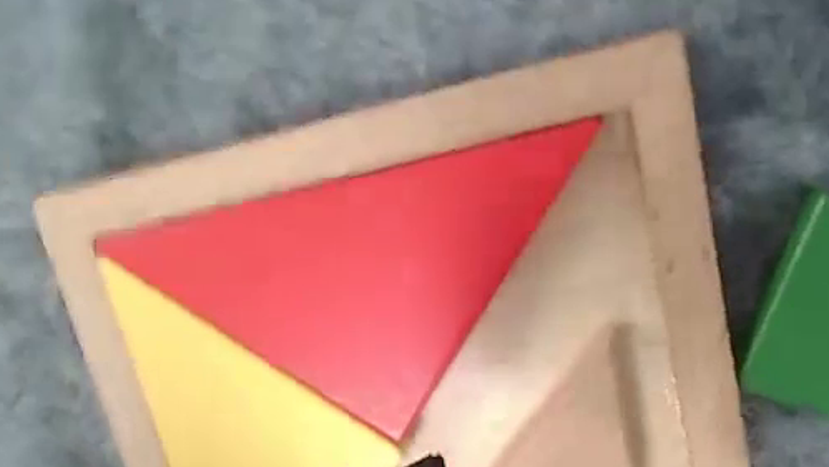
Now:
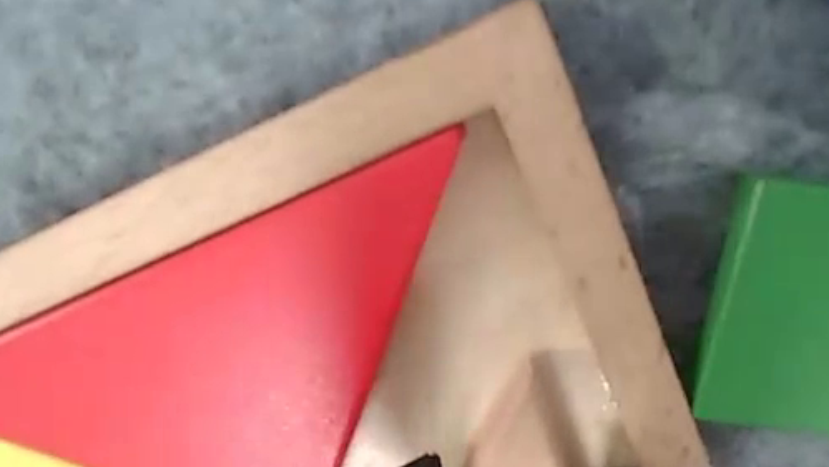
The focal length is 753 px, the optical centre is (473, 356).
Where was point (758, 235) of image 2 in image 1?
[818, 235]
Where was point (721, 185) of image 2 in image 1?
[792, 196]
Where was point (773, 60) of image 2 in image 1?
out of view
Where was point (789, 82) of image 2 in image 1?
out of view
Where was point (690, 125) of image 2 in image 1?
[776, 145]
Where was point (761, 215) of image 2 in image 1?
[823, 219]
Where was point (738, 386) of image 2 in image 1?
[781, 362]
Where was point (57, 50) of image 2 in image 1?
[297, 4]
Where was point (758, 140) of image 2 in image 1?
out of view
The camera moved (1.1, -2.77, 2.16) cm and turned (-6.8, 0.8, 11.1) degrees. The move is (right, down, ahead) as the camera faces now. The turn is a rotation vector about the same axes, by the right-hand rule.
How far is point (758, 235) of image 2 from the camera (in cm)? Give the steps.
Same point in image 1: (818, 235)
Lens distortion: small
Corrected for the turn = (818, 235) rotated by (6.8, -0.8, -11.1) degrees = (777, 77)
Parallax in y = 77 - 235 = -158 px
Pixels from centre = 77 - 356 = -279 px
Depth = (focal length * move down - pixels from centre * move ahead) / parallax = (753 * (-2.77) - (-279) * 2.16) / (-158) = (-2085.81 - (-602.64)) / (-158) = -1483.17 / (-158) = 9.4 cm
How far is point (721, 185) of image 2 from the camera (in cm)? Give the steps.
Same point in image 1: (792, 196)
Lens distortion: small
Corrected for the turn = (792, 196) rotated by (6.8, -0.8, -11.1) degrees = (745, 41)
Parallax in y = 41 - 185 = -144 px
Pixels from centre = 41 - 356 = -315 px
Depth = (focal length * move down - pixels from centre * move ahead) / parallax = (753 * (-2.77) - (-315) * 2.16) / (-144) = (-2085.81 - (-680.4)) / (-144) = -1405.41 / (-144) = 9.8 cm
